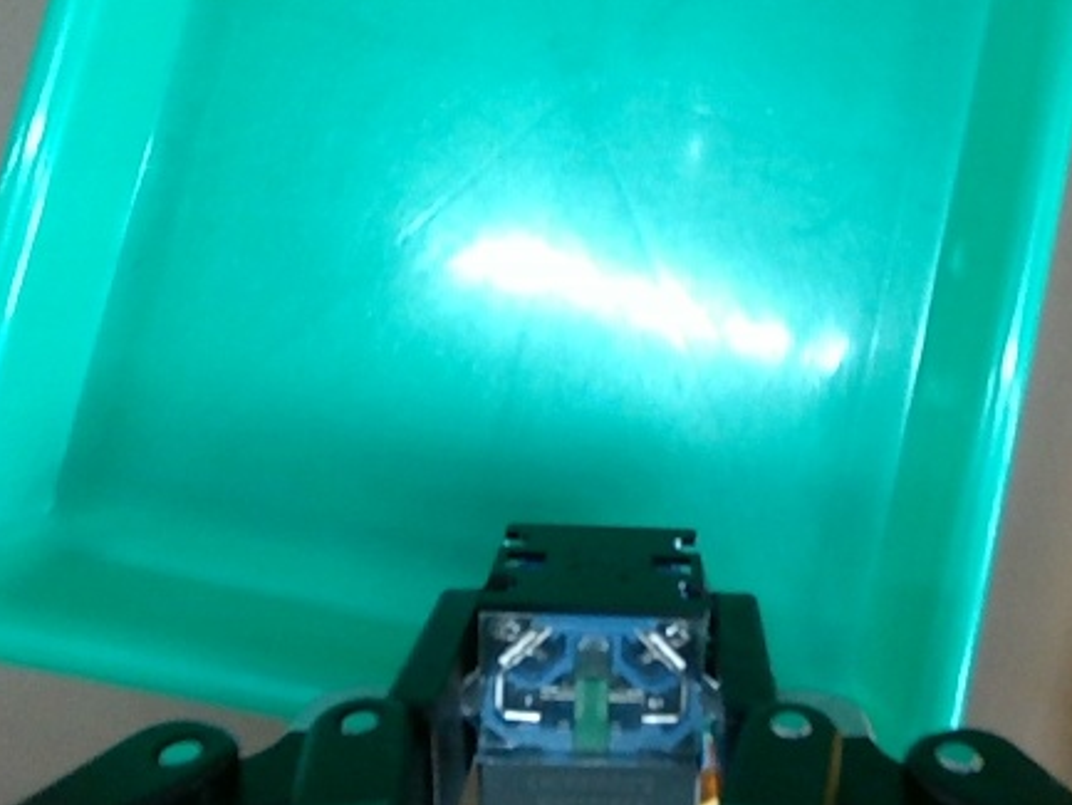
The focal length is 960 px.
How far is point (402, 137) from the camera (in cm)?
25.6
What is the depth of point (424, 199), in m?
0.26
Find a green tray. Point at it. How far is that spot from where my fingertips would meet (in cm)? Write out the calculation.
Where the fingertips would meet: pixel (604, 652), depth ≈ 16.4 cm
Green tray: pixel (553, 102), depth ≈ 26.0 cm
Forward = object depth - fingertip depth = 26.0 - 16.4 = 9.6 cm
Right of the fingertips ≈ -2.0 cm
Down from the fingertips ≈ -11.4 cm
Distance = sqrt(forward^2 + right^2 + down^2) = sqrt(9.6^2 + (-2.0)^2 + (-11.4)^2) = 15.0 cm
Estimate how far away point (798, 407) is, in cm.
25.8
